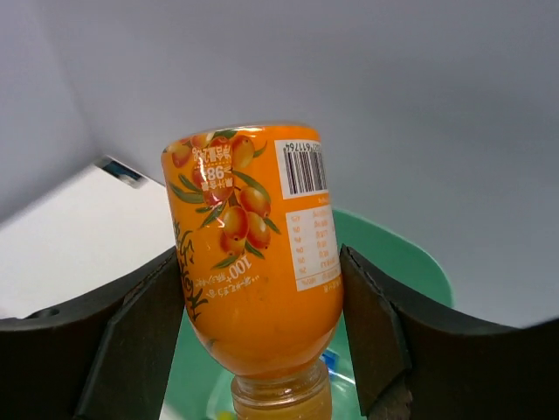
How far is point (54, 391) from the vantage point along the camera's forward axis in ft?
0.200

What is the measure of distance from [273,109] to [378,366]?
365mm

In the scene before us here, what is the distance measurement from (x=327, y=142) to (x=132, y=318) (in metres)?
0.345

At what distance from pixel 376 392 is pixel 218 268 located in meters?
0.058

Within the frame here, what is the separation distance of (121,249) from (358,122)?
436 millimetres

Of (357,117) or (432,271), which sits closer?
(432,271)

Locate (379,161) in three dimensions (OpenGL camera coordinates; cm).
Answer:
(11.0, 5.9, -37.7)

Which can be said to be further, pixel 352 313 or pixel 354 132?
pixel 354 132

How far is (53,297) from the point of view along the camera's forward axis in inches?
20.13

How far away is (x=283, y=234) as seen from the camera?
0.357ft

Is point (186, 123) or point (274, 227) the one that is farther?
point (186, 123)

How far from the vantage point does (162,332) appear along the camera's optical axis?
0.110 m

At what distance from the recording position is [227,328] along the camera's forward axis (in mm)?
108

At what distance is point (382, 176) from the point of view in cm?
38.8

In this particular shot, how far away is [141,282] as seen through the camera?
0.324 feet

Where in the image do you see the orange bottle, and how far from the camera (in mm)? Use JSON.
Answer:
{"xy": [258, 245], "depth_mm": 107}

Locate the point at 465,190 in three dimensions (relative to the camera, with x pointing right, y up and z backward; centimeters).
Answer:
(18.7, 2.5, -34.3)

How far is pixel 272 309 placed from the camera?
4.19 inches
